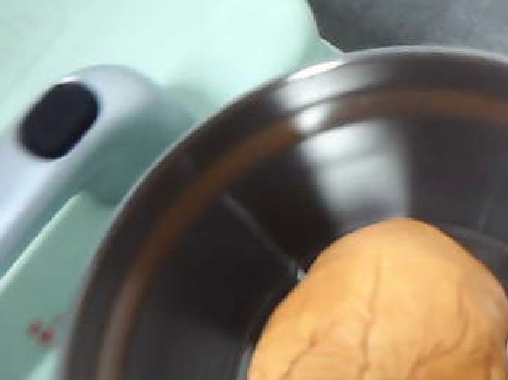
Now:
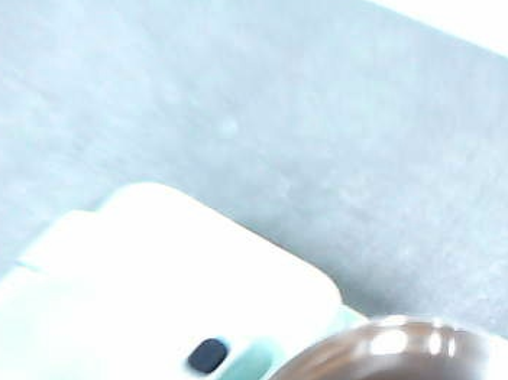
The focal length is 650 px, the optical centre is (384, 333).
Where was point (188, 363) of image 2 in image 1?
[20, 135]
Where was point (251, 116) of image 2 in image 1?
out of view
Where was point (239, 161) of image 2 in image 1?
out of view
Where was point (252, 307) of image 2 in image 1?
[160, 34]
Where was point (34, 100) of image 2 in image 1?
out of view
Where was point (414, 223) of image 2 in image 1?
out of view
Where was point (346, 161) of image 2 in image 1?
out of view
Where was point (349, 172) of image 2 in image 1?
out of view
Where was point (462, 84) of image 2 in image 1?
out of view
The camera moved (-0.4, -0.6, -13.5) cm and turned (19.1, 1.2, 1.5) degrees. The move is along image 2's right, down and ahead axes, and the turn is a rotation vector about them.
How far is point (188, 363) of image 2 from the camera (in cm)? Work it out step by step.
In image 1: (20, 135)
Lens distortion: small
With the camera's turn undone = (20, 135) rotated by (-19.1, -1.2, -1.5) degrees = (15, 366)
Shift in x = 15 - 188 = -173 px
Pixels from centre = 15 - 384 = -369 px
Depth = (focal length * move right - pixels from centre * move ahead) / shift = (650 * (-0.4) - (-369) * (-13.5)) / (-173) = (-260 - 4981.5) / (-173) = -5241.5 / (-173) = 30.3 cm
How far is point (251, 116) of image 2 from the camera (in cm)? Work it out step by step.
In image 1: out of view, so can't triangulate
Depth ≈ 55.6 cm
